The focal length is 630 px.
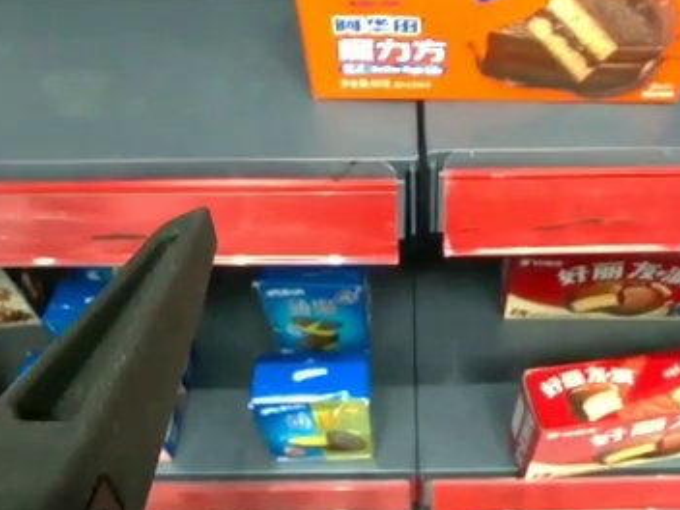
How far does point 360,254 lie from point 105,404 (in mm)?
226

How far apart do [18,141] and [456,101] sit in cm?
21.2

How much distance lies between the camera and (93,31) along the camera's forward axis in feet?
1.21

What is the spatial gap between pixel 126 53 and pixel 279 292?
29.1cm

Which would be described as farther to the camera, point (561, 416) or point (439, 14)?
point (561, 416)

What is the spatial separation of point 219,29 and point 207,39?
0.01m

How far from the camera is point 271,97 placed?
1.069 feet

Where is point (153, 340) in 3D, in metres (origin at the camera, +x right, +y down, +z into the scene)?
(-0.028, 0.013, 0.098)

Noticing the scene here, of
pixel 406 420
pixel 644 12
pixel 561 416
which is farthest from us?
pixel 406 420

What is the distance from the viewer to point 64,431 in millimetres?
78

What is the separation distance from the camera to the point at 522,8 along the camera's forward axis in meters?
0.28

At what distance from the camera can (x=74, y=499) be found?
7.5 centimetres

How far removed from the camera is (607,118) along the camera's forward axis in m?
0.30

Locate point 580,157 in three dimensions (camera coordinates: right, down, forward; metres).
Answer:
(0.117, -0.047, 0.292)

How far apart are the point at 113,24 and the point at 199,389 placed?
1.341 ft

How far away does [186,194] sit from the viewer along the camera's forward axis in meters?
0.30

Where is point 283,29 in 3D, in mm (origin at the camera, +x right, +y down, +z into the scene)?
(-32, -128, 361)

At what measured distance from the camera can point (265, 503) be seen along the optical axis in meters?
0.64

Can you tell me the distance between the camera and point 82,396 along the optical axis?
0.281 feet

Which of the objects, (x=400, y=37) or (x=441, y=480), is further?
(x=441, y=480)

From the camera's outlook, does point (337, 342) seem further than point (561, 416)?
Yes

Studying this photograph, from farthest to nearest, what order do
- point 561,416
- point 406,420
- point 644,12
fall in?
point 406,420 > point 561,416 > point 644,12

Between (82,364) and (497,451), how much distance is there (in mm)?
584
